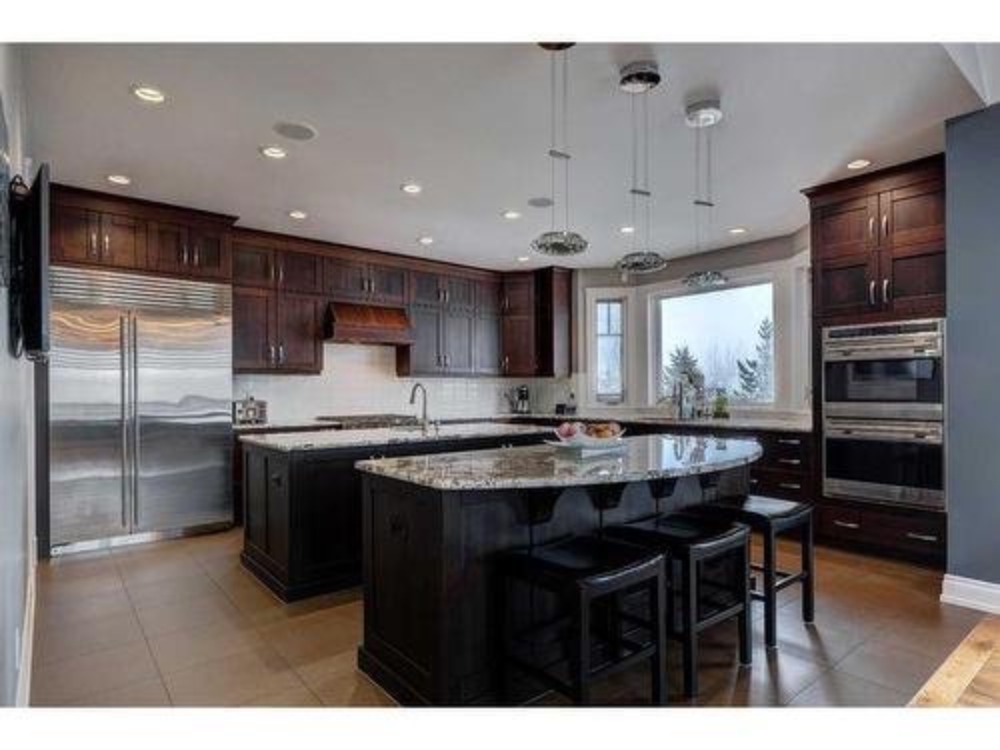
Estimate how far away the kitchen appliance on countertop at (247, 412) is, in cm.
545.7
